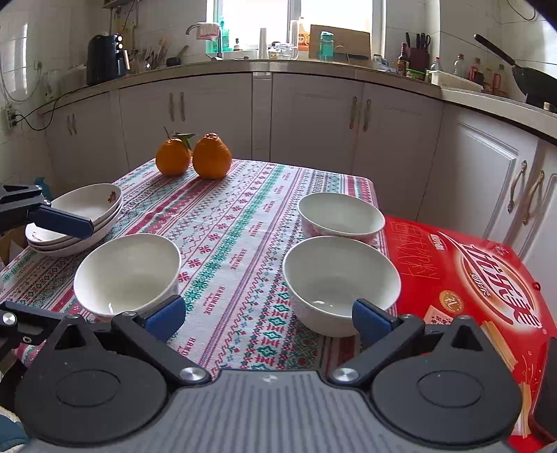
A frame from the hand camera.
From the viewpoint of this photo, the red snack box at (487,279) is 30.3 cm away.
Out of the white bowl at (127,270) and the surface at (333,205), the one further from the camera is the surface at (333,205).
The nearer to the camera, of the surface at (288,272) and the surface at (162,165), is the surface at (288,272).
